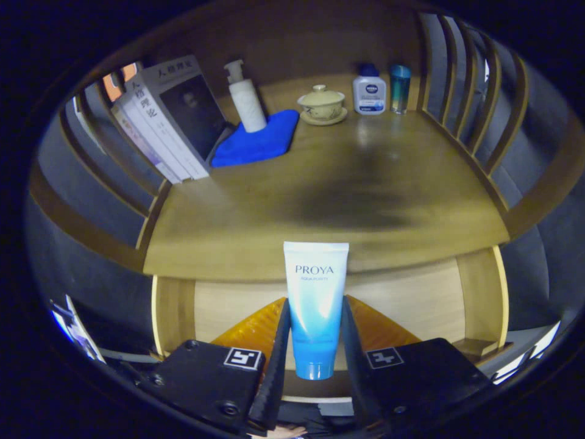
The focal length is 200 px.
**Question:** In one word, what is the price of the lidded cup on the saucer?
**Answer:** Unknown

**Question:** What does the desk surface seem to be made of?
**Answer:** It seems to be made of wood.

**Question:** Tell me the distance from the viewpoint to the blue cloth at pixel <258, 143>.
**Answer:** 29.5 cm.

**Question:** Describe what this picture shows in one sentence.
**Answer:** A gripper holds a white-to-blue PROYA tube over an open drawer, in front of a wooden surface with books, a pump bottle on a blue cloth, a lidded cup and other containers along the back.

